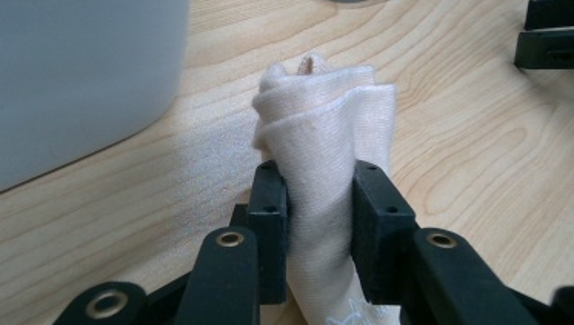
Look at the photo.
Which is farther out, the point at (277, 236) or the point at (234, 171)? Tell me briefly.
The point at (234, 171), I'd say.

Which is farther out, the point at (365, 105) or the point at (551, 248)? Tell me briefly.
The point at (551, 248), I'd say.

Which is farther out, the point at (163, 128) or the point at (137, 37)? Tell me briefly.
The point at (163, 128), I'd say.

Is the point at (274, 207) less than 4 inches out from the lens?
Yes

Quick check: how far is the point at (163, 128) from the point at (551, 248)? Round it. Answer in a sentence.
The distance is about 8 inches.

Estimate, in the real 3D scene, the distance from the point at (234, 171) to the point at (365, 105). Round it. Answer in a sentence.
It's about 2 inches.

